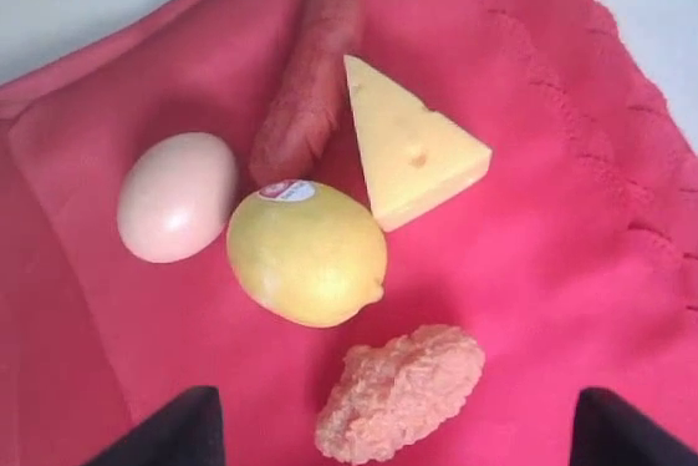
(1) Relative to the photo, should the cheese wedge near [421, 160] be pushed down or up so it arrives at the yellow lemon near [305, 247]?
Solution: down
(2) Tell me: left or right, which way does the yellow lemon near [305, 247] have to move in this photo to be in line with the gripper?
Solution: right
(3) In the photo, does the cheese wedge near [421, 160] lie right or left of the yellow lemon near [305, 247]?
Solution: right
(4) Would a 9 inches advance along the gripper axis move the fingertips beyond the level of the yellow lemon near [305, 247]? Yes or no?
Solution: yes
